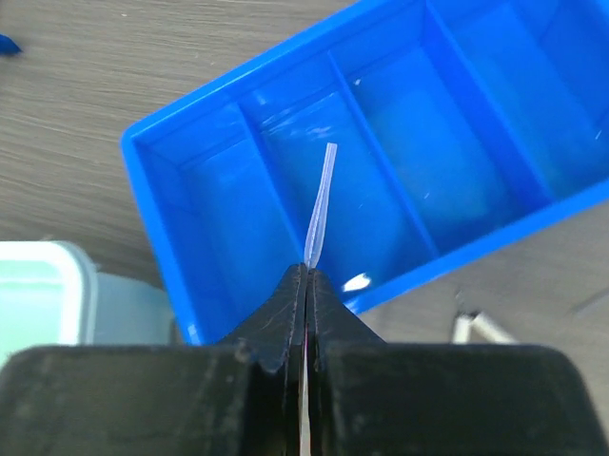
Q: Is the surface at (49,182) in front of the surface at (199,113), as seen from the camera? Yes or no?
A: No
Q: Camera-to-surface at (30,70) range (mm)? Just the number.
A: 466
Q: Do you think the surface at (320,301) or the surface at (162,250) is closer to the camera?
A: surface at (320,301)
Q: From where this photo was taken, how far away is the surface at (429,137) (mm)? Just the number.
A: 345
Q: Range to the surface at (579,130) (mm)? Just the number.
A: 317
